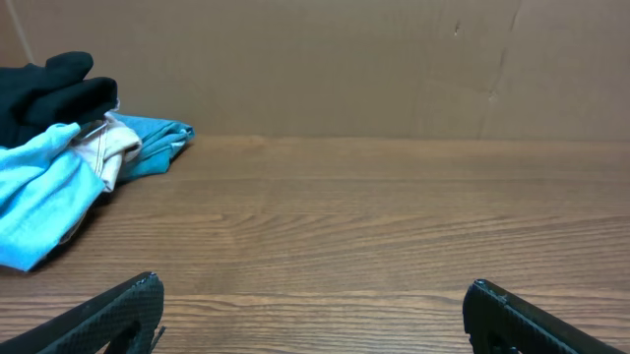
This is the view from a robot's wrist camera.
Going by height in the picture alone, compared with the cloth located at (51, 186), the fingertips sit lower.
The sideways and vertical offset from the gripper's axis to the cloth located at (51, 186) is 27.5 cm to the left and 8.0 cm down.
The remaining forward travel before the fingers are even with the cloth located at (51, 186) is 22.0 cm.
